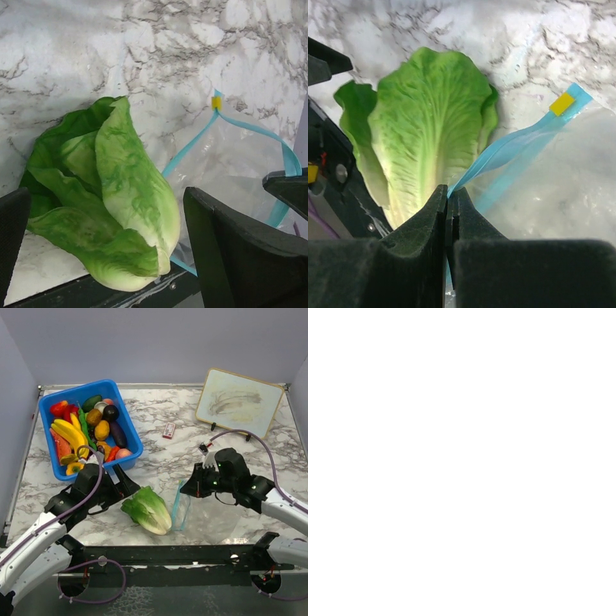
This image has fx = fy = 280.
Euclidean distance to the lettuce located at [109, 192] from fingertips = 1.0 in
